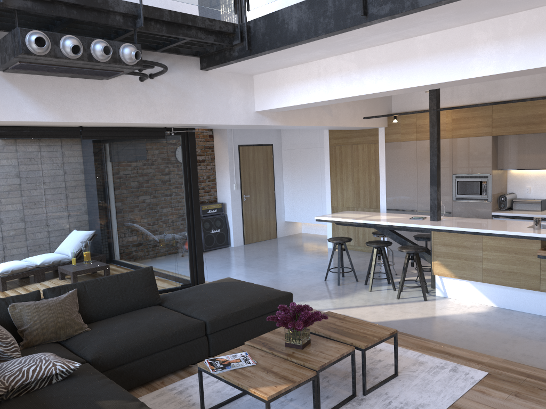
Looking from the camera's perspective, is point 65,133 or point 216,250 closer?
point 65,133

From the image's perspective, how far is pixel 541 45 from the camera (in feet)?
11.9

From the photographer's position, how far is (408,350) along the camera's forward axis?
3.88 m

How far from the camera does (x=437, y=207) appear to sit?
611cm

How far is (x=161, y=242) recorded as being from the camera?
5934 mm

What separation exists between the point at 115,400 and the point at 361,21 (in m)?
3.23

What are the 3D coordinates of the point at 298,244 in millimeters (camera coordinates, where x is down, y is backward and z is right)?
(679, -9900, 541)

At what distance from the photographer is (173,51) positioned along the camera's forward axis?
16.7ft

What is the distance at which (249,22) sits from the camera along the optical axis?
15.5ft

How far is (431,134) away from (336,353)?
3904 mm

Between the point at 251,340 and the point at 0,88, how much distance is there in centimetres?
300

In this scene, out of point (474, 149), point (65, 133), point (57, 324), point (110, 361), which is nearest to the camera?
point (110, 361)

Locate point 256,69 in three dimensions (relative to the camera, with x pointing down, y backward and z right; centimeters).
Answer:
(-167, -555, -20)

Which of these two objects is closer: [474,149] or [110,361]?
[110,361]

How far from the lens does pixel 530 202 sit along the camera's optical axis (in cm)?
693

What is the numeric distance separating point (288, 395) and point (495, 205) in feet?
17.1

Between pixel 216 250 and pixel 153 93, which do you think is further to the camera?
pixel 216 250

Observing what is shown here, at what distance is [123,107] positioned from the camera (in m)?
4.79

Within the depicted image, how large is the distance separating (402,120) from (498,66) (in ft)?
13.3

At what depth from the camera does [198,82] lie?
5.39 metres

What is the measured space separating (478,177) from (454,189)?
42cm

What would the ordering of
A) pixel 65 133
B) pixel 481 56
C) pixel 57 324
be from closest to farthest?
pixel 57 324, pixel 481 56, pixel 65 133

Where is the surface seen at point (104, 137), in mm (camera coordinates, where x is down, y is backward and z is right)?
(-807, -5145, -1831)
